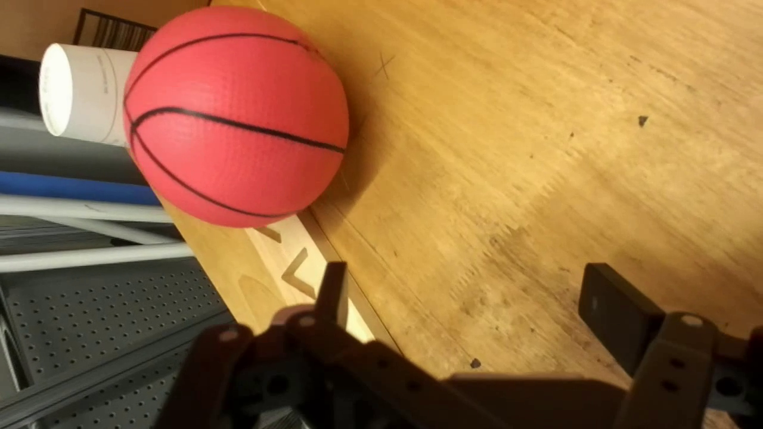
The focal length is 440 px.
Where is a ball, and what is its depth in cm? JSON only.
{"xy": [236, 118], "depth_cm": 19.9}
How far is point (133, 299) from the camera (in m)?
0.954
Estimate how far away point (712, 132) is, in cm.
16.9
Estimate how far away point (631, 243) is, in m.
0.187
